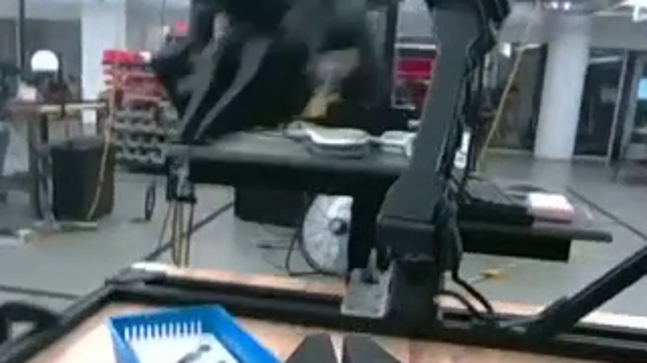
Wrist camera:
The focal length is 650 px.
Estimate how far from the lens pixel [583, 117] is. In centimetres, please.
365.2 centimetres.
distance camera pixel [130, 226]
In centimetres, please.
340.3 centimetres.
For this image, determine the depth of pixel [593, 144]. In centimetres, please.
366.2 centimetres.
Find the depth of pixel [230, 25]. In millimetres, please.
412 millimetres.
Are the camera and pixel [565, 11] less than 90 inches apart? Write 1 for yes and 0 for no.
0
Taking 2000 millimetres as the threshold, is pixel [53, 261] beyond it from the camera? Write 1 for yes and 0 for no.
1
